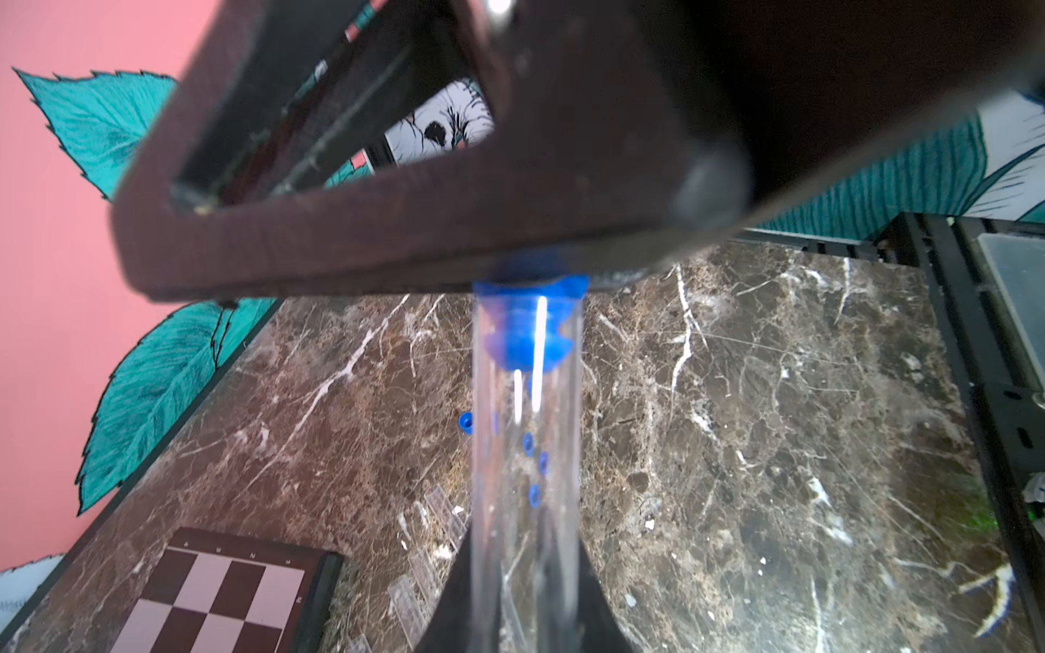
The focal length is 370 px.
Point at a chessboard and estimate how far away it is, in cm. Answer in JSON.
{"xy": [234, 595], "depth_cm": 27.5}
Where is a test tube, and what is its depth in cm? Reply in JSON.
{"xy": [517, 545], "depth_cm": 5.8}
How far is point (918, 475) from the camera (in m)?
0.286
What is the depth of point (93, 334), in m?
0.353
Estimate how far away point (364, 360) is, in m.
0.416
